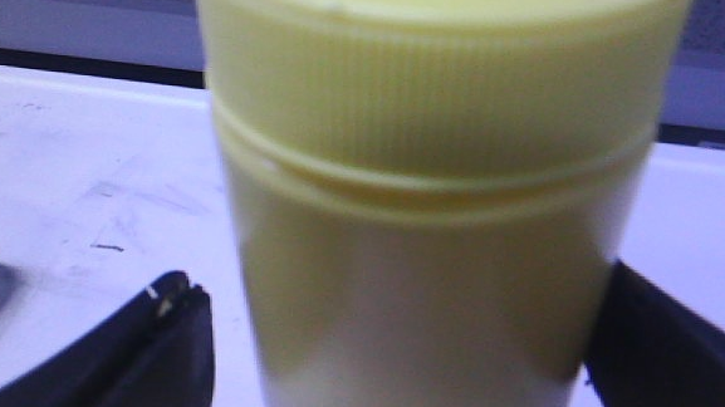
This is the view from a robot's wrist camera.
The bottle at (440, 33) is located 0.065 m from the end effector's fingertips.
